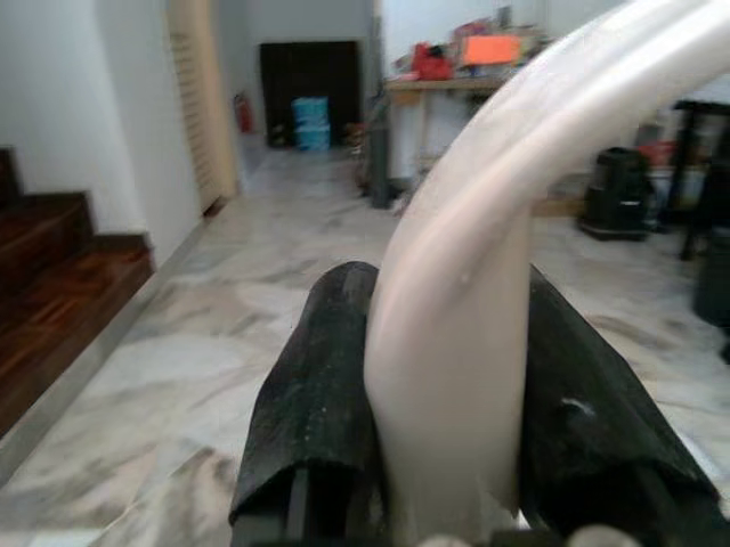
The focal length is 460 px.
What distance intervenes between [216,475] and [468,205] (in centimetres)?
109.2

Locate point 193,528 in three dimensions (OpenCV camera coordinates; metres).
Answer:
(-0.337, 0.505, 0.898)

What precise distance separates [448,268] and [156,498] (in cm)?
109.9

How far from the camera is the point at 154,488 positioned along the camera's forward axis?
0.97 metres

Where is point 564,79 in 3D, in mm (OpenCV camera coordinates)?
(28, -27, 64)

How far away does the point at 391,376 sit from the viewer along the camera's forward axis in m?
0.06

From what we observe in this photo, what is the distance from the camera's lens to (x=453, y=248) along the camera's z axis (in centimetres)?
6.6

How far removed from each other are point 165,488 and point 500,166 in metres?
1.12

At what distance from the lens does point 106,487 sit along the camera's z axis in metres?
0.98

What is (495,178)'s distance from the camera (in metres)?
0.07

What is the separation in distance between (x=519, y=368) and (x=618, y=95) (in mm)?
37

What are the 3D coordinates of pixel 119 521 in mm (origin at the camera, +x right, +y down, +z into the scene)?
(-488, 498, 911)

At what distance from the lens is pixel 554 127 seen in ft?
0.20

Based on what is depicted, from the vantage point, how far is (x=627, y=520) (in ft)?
0.21

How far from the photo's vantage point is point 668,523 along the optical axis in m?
0.06

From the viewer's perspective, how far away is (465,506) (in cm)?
6.3

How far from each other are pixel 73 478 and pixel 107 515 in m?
0.14

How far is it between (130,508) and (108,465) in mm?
141
